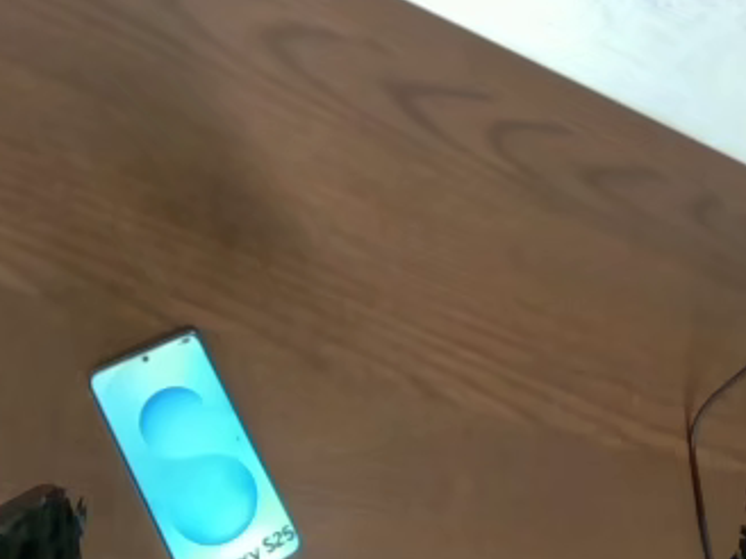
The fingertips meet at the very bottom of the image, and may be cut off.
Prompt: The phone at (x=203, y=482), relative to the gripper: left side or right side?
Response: I'd say left.

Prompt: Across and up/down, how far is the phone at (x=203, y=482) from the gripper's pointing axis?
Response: The gripper should go 0.117 m to the left and 0.222 m down.

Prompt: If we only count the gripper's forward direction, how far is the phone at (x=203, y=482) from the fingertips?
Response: 0.254 m in the pointing direction.

